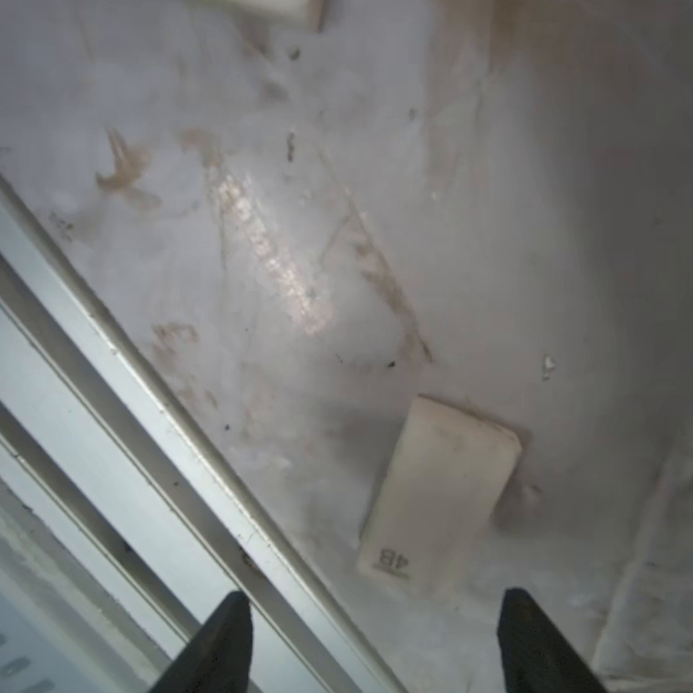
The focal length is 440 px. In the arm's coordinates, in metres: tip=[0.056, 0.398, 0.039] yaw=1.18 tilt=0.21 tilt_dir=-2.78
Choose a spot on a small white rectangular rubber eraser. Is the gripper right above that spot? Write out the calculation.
Small white rectangular rubber eraser: at (441, 497)
Going straight down, the gripper lands at: (387, 573)
Offset right in the image: about 0.011 m
Offset up in the image: about 0.022 m
Image right, in the arm's axes = (cos(yaw), sin(yaw)) = (cos(1.18), sin(1.18)) = (0.381, 0.925)
Image up, in the arm's axes = (-sin(yaw), cos(yaw)) = (-0.925, 0.381)
Move = offset right * image right + offset up * image up = 0.011 * (0.381, 0.925) + 0.022 * (-0.925, 0.381) = (-0.016, 0.019) m
Target = tip + move = (0.056, 0.398) + (-0.016, 0.019) = (0.040, 0.417) m
Length of the move = sqrt((-0.016)^2 + 0.019^2) = 0.025 m
Lined up (within 0.02 m)? 0.025 >= 0.02, so no
